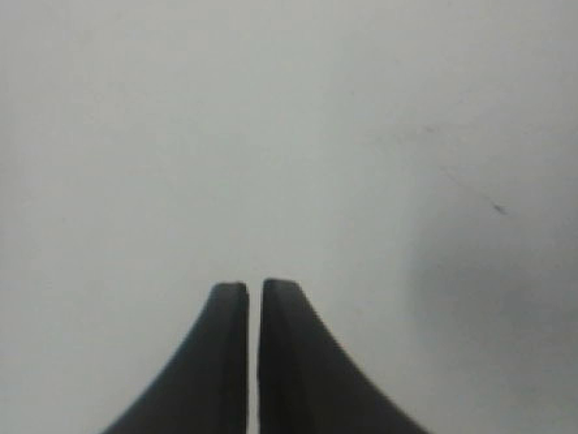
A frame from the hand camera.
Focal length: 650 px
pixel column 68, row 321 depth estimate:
245 mm
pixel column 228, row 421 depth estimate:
76 mm
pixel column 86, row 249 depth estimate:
245 mm
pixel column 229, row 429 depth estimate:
75 mm
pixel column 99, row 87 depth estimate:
249 mm
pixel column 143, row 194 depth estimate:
239 mm
